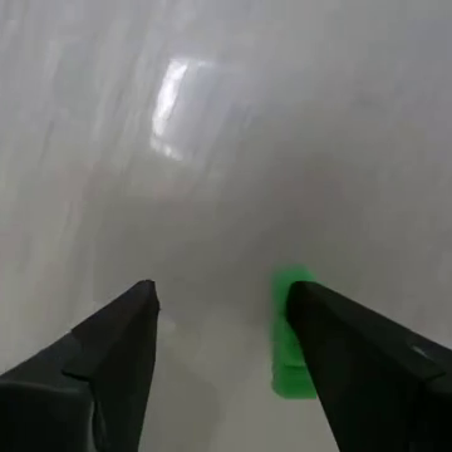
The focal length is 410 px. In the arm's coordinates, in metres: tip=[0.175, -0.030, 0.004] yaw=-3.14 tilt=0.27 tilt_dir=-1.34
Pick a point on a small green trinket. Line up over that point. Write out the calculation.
Small green trinket: pixel (291, 338)
Where the gripper would land: (226, 298)
Error right in the image ≈ 0.017 m
Error up in the image ≈ -0.008 m
Image right, in the arm's axes = (cos(yaw), sin(yaw)) = (cos(-3.14), sin(-3.14)) = (-1.000, -0.002)
Image up, in the arm's axes = (-sin(yaw), cos(yaw)) = (0.002, -1.000)
Move = error right × image right + error up × image up = 0.017 × (-1.000, -0.002) + (-0.008) × (0.002, -1.000) = (-0.017, 0.008) m
New position = tip + move = (0.175, -0.030) + (-0.017, 0.008) = (0.158, -0.022) m
Length of the move = √((-0.017)² + 0.008²) = 0.019 m
Already lined up (within 0.02 m)? 0.019 < 0.02, so yes
